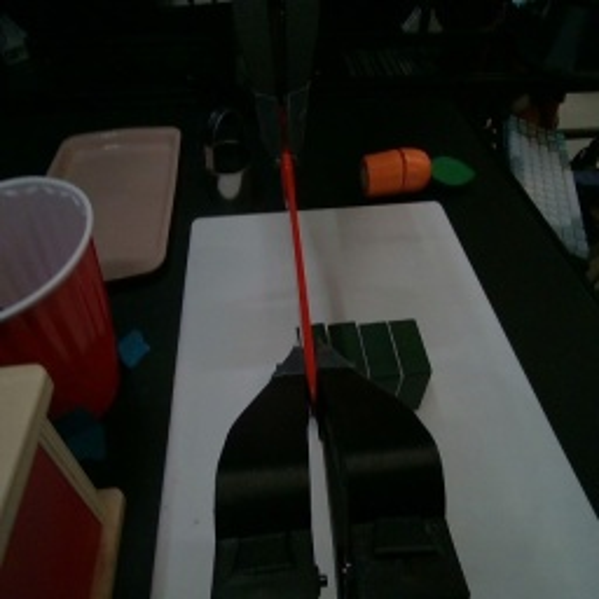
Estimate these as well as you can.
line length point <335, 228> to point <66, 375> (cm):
25
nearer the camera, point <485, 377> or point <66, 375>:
point <66, 375>
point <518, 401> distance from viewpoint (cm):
26
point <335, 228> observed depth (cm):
37
